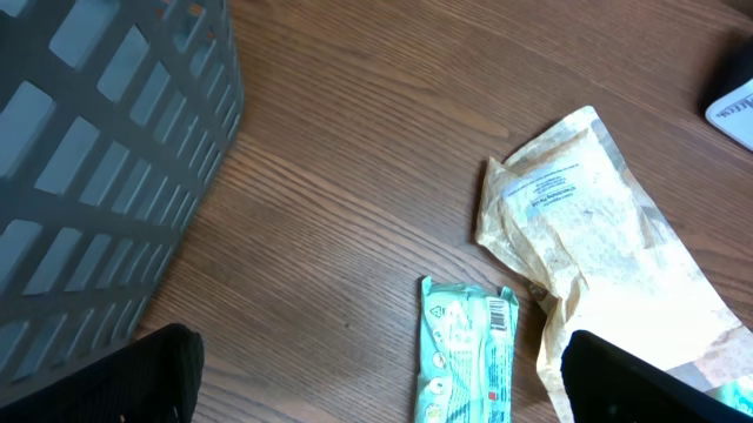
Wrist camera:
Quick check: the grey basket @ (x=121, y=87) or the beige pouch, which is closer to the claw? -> Measured against the grey basket and the beige pouch, the gripper tips sit closer to the grey basket.
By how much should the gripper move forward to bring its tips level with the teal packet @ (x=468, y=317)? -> The forward distance from the fingertips along the approach axis to the teal packet @ (x=468, y=317) is 15.8 centimetres.
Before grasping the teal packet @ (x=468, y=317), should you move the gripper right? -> Yes.
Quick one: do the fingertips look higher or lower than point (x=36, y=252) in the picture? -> The fingertips are lower in the picture.
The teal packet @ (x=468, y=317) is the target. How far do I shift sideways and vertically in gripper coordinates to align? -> In the gripper's frame, pointing the fingers straight at the teal packet @ (x=468, y=317) calls for a shift of 7.0 centimetres to the right and 13.0 centimetres down.
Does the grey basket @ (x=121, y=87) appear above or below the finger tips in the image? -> The grey basket @ (x=121, y=87) appears above the finger tips in the image.
